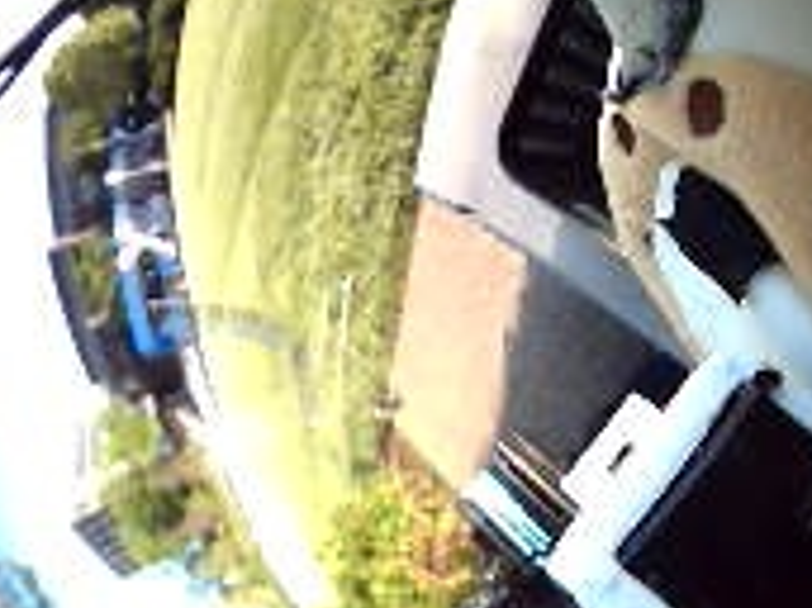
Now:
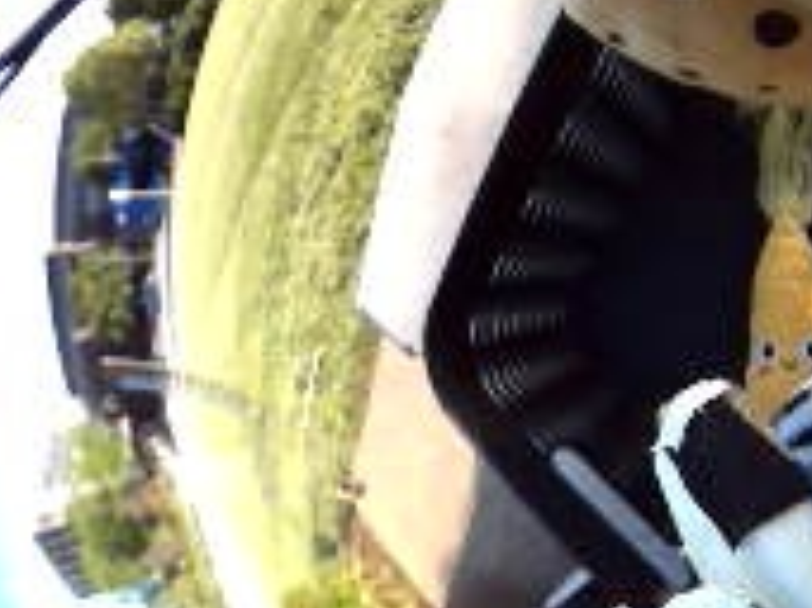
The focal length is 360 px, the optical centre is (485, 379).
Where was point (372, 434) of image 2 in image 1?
[406, 347]
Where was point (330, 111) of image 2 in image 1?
[340, 57]
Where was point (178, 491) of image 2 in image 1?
[209, 457]
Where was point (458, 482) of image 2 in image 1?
[490, 373]
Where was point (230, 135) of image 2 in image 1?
[231, 96]
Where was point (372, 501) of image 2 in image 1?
[409, 413]
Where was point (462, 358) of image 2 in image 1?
[519, 158]
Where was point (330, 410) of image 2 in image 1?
[363, 333]
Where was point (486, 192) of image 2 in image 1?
[529, 67]
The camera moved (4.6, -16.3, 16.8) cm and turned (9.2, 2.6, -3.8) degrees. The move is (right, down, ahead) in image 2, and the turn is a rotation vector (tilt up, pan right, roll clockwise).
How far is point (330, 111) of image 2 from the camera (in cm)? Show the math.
Match in image 1: (340, 57)
Lens distortion: too large to triangulate
Estimated depth: about 139.3 cm
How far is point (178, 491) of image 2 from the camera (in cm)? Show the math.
Match in image 1: (209, 457)
Lens distortion: too large to triangulate
Estimated depth: about 416.4 cm
